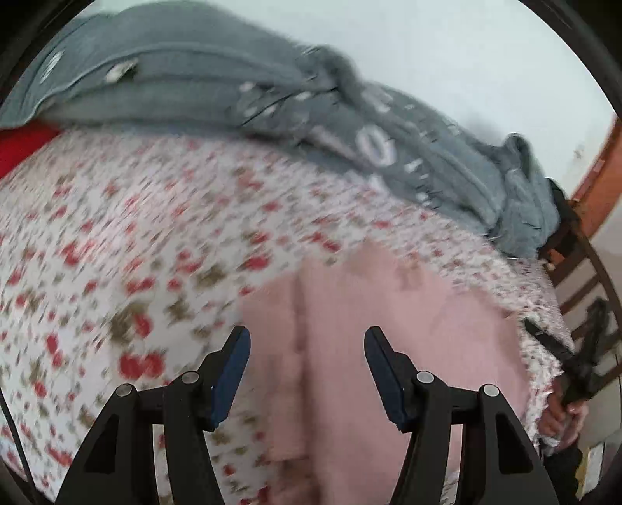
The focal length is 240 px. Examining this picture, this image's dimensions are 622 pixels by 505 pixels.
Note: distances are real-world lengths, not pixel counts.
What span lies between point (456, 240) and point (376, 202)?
0.220 m

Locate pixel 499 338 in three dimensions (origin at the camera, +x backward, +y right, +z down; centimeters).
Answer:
(-28.8, 31.8, 11.3)

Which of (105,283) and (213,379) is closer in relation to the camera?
(213,379)

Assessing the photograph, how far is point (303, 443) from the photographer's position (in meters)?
0.124

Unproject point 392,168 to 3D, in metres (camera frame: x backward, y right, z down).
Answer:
(-0.435, 0.174, -0.208)

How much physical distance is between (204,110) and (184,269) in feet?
1.024

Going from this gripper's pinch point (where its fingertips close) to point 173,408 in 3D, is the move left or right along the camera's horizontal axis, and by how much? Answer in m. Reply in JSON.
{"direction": "left", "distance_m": 0.041}

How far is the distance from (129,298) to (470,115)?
1.046 m

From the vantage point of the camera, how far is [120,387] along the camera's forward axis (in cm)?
5.9

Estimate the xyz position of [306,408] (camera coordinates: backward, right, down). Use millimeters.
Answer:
(-145, -1, 95)

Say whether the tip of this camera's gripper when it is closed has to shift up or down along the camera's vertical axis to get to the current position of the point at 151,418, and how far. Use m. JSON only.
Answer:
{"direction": "down", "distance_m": 0.017}

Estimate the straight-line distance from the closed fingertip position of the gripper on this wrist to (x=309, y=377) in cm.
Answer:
5.5

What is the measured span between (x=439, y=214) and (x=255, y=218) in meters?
0.447

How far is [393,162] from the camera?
1.401 ft

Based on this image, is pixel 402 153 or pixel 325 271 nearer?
pixel 325 271

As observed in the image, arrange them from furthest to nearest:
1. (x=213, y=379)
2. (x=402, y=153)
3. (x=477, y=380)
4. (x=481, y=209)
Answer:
(x=481, y=209)
(x=402, y=153)
(x=477, y=380)
(x=213, y=379)

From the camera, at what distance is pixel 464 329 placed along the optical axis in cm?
27.6

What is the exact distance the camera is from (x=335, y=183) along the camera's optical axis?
0.422 metres

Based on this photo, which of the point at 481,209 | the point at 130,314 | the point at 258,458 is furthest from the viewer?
the point at 481,209

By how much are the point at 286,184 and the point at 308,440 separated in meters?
0.346

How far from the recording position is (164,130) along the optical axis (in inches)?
13.60

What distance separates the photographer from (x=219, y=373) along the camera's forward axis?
7.7 cm

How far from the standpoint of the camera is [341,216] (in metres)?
0.364

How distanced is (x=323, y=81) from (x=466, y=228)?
0.501 metres

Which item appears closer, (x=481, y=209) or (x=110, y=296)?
(x=110, y=296)

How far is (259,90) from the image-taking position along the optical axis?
33.0cm

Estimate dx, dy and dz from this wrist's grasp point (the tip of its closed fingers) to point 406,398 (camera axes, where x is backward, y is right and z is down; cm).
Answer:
(6.4, 3.3, 0.8)
